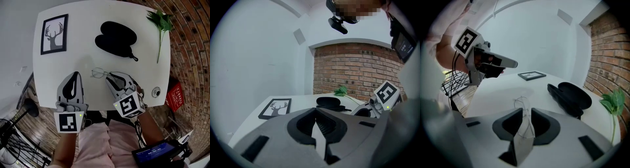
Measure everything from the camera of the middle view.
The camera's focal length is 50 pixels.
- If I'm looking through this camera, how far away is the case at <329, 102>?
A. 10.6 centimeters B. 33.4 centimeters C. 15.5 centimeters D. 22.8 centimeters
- B
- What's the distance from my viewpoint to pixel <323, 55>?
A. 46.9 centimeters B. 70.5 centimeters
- B
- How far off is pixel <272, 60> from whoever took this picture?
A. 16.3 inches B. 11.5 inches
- A
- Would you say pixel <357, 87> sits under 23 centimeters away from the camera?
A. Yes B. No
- B
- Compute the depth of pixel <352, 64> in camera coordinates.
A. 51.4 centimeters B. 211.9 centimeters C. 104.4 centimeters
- A
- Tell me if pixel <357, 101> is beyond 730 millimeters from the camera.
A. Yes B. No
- B
